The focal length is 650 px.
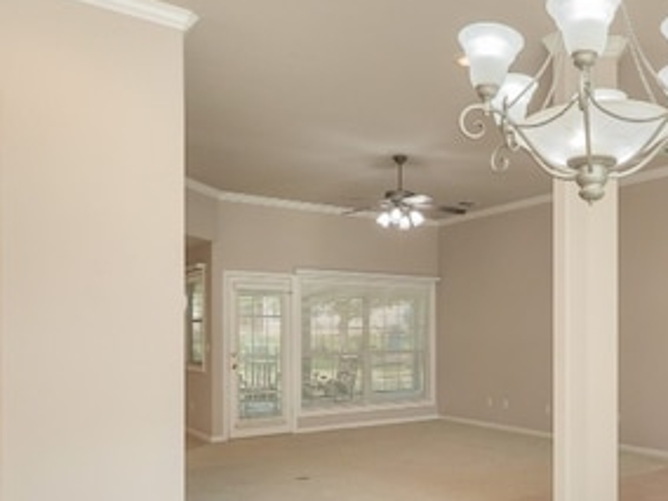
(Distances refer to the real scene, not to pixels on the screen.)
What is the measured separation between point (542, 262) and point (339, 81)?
4.20m

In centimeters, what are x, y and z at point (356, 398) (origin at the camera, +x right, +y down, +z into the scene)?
(35, 213, 916)

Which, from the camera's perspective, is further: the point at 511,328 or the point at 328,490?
the point at 511,328

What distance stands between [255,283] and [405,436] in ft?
9.03

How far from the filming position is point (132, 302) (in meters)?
3.60

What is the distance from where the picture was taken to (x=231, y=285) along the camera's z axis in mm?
8634

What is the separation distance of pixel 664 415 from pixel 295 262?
16.7 ft

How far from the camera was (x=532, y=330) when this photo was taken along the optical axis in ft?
26.0

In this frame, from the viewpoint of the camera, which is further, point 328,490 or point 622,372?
point 622,372

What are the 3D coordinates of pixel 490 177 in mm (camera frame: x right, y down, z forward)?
(1770, -798, 7187)

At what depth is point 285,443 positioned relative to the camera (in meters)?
7.84

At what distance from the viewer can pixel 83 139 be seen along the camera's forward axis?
3.62 meters

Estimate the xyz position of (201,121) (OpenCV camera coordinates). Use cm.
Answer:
(-99, -100, 590)

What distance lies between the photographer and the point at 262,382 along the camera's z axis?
343 inches

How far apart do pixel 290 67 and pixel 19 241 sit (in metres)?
2.01

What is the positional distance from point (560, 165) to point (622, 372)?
516cm

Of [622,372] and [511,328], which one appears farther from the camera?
[511,328]

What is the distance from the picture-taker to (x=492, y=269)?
28.5ft

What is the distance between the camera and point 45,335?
3421 millimetres

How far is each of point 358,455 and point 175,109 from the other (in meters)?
4.36

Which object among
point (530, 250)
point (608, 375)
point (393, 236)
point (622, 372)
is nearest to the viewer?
point (608, 375)

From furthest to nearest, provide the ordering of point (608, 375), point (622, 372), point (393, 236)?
1. point (393, 236)
2. point (622, 372)
3. point (608, 375)

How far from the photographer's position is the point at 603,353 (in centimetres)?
345
